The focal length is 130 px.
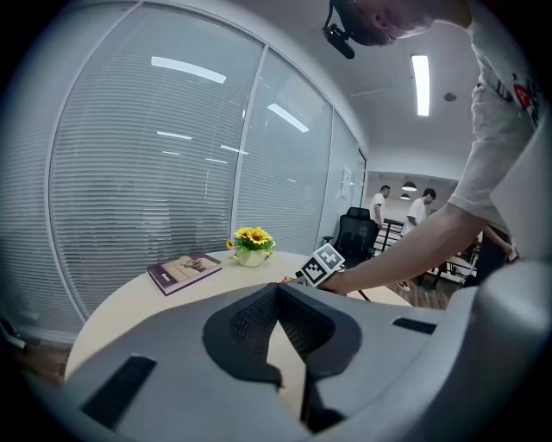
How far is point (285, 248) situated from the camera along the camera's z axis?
1178mm

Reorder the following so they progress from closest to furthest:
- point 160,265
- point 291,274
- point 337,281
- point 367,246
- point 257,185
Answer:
point 337,281 → point 160,265 → point 291,274 → point 257,185 → point 367,246

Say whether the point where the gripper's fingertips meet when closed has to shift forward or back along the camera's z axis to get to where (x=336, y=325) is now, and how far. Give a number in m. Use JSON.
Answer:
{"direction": "back", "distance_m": 0.062}

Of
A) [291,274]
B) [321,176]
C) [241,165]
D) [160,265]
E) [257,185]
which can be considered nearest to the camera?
[160,265]

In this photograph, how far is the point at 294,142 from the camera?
99.0cm

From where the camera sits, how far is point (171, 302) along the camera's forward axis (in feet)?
0.87

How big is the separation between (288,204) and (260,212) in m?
0.28

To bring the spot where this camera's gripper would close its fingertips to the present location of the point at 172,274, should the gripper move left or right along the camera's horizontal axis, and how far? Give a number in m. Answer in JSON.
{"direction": "left", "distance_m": 0.347}

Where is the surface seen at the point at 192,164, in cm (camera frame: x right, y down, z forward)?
(-43.2, -29.2, 58.3)

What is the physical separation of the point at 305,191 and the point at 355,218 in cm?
101.2

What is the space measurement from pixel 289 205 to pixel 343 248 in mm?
1169

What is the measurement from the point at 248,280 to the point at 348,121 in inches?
95.81

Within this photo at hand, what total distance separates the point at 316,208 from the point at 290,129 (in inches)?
32.58

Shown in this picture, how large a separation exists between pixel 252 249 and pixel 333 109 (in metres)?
1.91

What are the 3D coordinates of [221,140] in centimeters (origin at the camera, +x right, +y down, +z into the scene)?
(-31.1, -45.7, 64.3)

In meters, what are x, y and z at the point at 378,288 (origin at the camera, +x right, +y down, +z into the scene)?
(0.425, 0.284, 0.425)

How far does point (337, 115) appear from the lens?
1.39 metres

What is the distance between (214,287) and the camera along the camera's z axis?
1.237ft

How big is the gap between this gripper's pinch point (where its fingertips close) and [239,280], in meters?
0.39

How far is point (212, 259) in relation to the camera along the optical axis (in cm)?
50.2

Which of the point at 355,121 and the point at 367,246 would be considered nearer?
the point at 367,246

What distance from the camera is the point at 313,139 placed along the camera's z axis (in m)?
1.15

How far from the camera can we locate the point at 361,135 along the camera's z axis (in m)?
2.06

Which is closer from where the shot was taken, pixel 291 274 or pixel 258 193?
pixel 291 274

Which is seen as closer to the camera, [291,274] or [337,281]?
[337,281]

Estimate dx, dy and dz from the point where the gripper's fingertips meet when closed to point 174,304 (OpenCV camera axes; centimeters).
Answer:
(-28.1, 17.3, 15.4)

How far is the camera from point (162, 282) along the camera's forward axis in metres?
0.29
